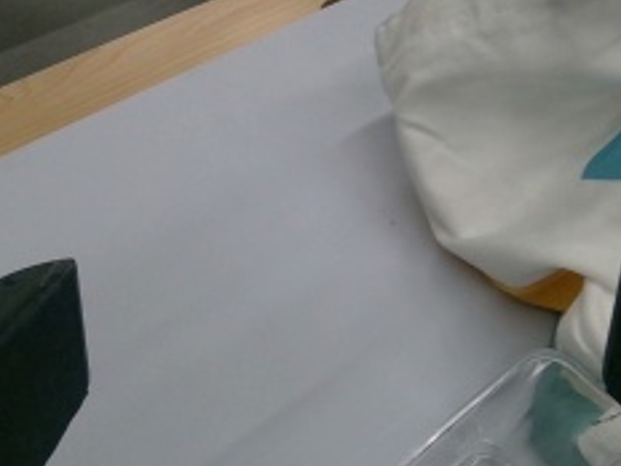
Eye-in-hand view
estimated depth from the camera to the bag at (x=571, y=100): 26.1 centimetres.
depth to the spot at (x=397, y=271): 27.8 centimetres.
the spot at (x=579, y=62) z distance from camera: 25.1 centimetres.
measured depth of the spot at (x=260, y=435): 22.7 centimetres.
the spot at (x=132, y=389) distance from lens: 23.9 centimetres.
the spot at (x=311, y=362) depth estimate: 24.8 centimetres.
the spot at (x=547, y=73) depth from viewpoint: 25.6 centimetres.
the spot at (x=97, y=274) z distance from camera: 27.5 centimetres.
